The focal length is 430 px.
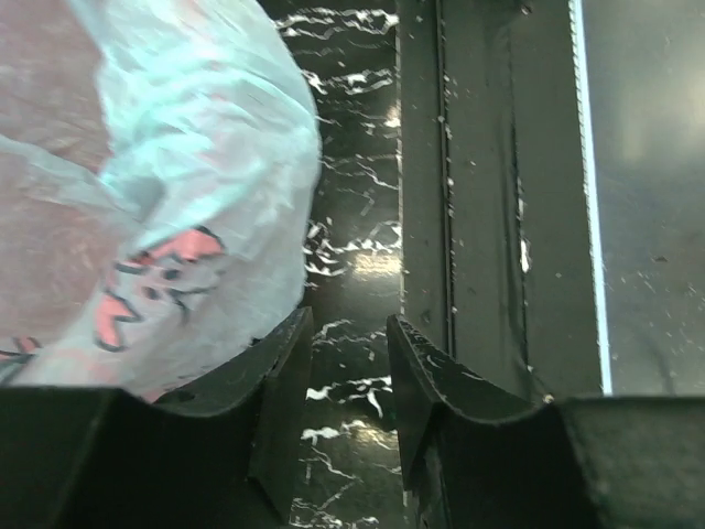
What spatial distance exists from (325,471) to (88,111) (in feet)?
1.083

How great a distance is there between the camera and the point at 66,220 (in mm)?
324

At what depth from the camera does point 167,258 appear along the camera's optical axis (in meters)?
0.145

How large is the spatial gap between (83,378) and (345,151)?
0.970 feet

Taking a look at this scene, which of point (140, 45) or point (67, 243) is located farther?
point (67, 243)

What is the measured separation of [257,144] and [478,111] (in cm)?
28.9

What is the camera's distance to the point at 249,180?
15.8cm

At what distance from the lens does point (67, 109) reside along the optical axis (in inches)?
11.66

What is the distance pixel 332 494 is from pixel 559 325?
0.775 feet

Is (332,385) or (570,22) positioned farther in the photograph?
(570,22)

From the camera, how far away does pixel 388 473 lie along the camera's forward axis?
0.355 m

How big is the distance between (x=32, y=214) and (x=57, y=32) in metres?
0.127

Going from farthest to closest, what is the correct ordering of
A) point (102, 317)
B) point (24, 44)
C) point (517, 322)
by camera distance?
point (517, 322) → point (24, 44) → point (102, 317)

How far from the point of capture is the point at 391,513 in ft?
1.150

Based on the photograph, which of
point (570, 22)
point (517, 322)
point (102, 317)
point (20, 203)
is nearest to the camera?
point (102, 317)

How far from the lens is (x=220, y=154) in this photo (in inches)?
5.94

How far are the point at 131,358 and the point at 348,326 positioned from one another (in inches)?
9.16

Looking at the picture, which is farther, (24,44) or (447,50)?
(447,50)

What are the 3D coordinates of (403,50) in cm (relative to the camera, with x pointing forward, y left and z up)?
(40.4, -4.7, 20.7)

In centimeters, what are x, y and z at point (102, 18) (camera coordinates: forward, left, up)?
(15.9, 9.4, 9.4)

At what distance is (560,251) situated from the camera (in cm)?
36.7

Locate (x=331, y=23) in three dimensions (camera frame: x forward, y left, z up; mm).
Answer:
(411, 22, 236)

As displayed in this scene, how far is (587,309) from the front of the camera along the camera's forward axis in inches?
14.16
